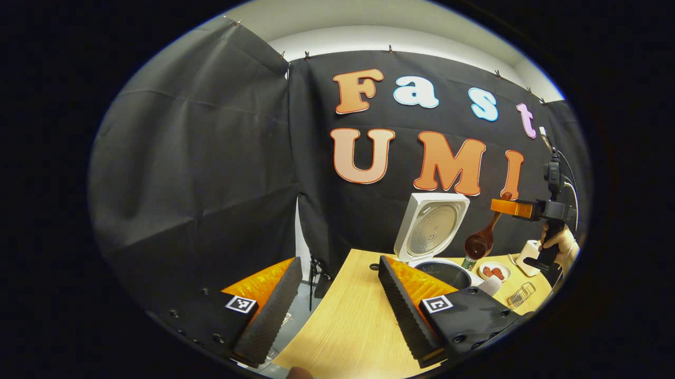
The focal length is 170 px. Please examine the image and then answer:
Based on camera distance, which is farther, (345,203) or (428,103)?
(345,203)

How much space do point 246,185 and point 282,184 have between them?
0.25 metres

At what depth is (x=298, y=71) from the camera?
811 mm

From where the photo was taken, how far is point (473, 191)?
1.970ft

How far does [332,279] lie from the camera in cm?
111.7

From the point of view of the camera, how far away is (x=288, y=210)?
85.9 centimetres

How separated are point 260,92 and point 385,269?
88.0 centimetres

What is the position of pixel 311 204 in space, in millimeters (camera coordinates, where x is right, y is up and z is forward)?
(-153, -89, 983)

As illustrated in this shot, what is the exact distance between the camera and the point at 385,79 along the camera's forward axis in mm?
665

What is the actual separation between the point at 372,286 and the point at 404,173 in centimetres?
55.8

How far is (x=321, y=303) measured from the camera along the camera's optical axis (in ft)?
1.36

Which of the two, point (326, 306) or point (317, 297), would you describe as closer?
point (326, 306)

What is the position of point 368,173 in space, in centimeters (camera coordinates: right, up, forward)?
(14.9, 9.4, 79.1)

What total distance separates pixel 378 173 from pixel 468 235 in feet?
1.95

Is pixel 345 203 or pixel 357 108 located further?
pixel 345 203

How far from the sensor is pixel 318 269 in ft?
3.71

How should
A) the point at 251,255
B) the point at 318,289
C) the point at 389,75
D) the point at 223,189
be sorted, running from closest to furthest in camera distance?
the point at 223,189 → the point at 251,255 → the point at 389,75 → the point at 318,289

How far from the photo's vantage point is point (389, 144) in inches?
28.31

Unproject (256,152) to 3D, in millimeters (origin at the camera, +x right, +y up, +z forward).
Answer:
(-335, 182, 620)

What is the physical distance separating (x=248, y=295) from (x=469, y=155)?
0.87 m

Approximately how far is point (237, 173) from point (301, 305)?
4.223ft

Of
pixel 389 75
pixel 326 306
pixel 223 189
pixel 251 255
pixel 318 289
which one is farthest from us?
pixel 318 289

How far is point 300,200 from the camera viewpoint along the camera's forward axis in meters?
0.97
